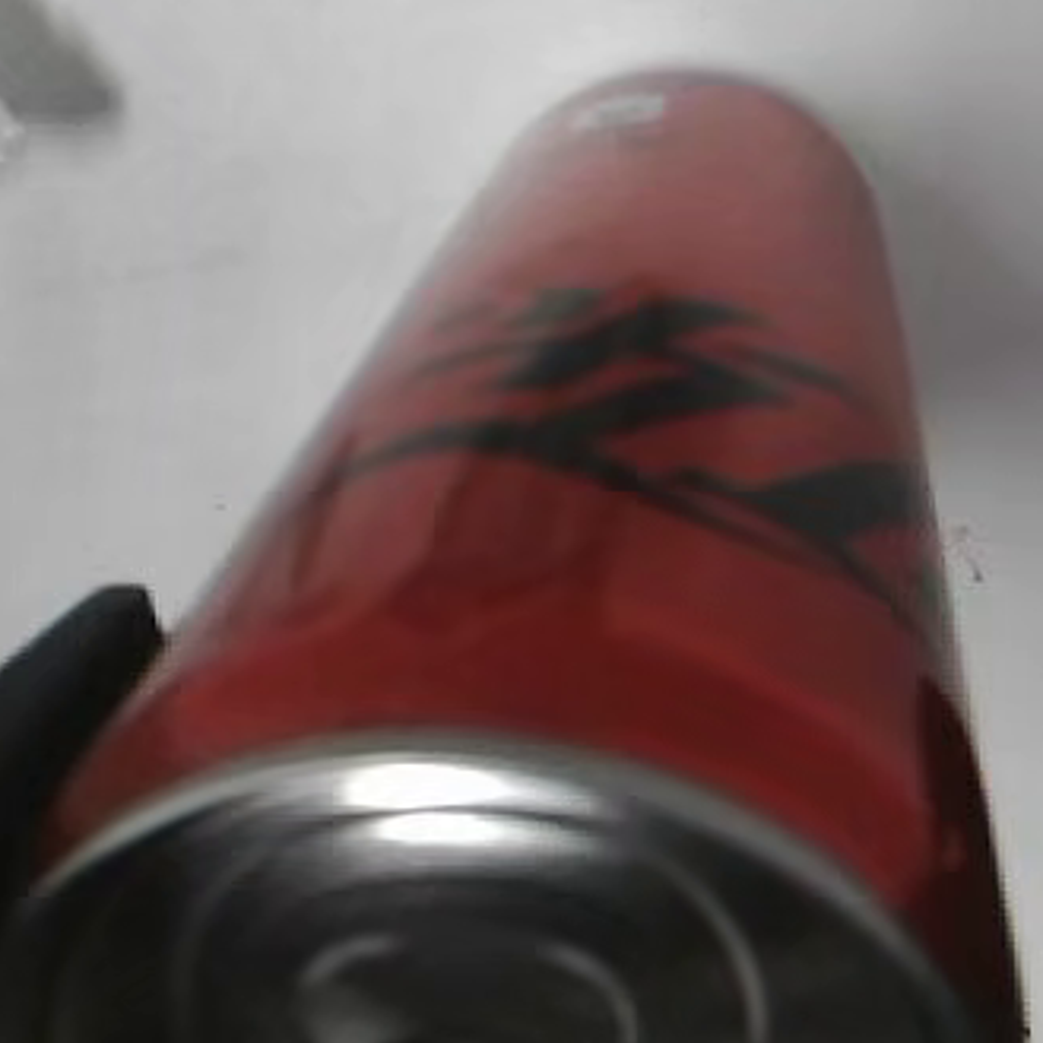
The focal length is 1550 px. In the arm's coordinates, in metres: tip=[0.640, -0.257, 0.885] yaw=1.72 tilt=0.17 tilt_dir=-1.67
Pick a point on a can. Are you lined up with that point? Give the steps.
Can: pixel (527, 844)
Going straight down, the gripper lands at: (629, 709)
Offset right in the image ≈ 0.000 m
Offset up in the image ≈ 0.018 m (measured parallel to the ground, though from here the point appears below the landing spot)
Image right, in the arm's axes = (cos(yaw), sin(yaw)) = (cos(1.72), sin(1.72)) = (-0.149, 0.989)
Image up, in the arm's axes = (-sin(yaw), cos(yaw)) = (-0.989, -0.149)
Move = offset right · image right + offset up · image up = 0.000 · (-0.149, 0.989) + 0.018 · (-0.989, -0.149) = (-0.018, -0.003) m
Target = tip + move = (0.640, -0.257) + (-0.018, -0.003) = (0.622, -0.260) m
Distance to move = √((-0.018)² + (-0.003)²) = 0.018 m
Lined up (within 0.02 m)? 0.018 < 0.02, so yes
